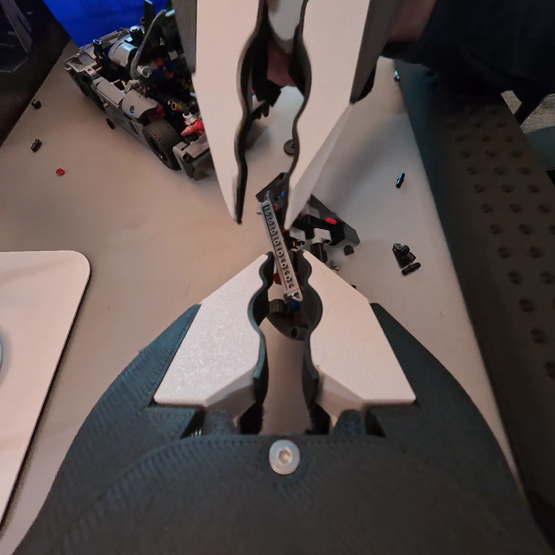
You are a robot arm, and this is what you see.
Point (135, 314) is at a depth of 220 mm.
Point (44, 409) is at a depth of 194 mm.
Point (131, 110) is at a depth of 267 mm.
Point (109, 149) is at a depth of 314 mm.
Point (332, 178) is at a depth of 265 mm.
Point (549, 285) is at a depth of 177 mm.
